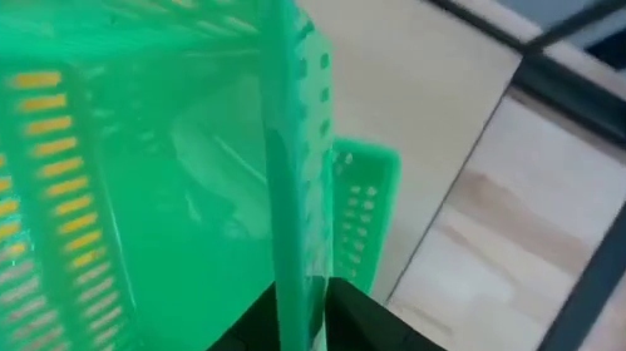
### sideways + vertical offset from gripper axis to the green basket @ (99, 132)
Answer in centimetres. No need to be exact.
left 9 cm and up 3 cm

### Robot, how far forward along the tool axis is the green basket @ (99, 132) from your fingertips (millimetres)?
approx. 98 mm

